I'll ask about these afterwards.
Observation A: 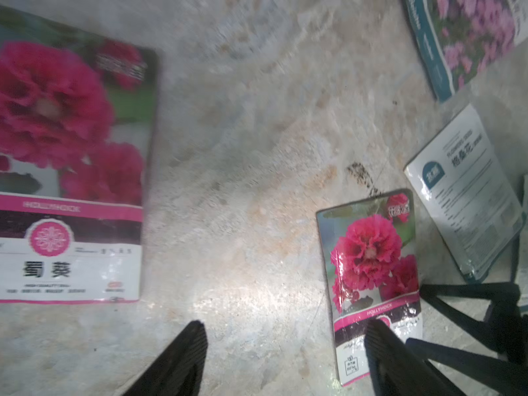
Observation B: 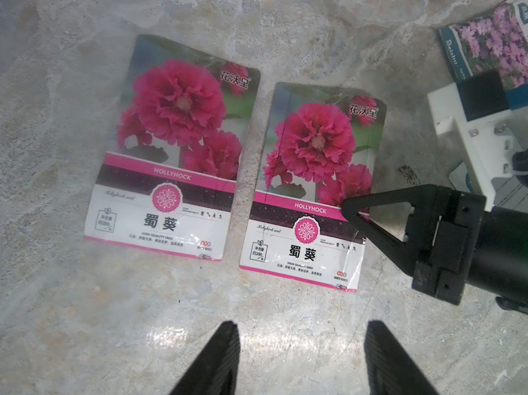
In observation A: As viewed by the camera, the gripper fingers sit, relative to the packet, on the left.
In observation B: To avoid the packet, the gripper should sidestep right.
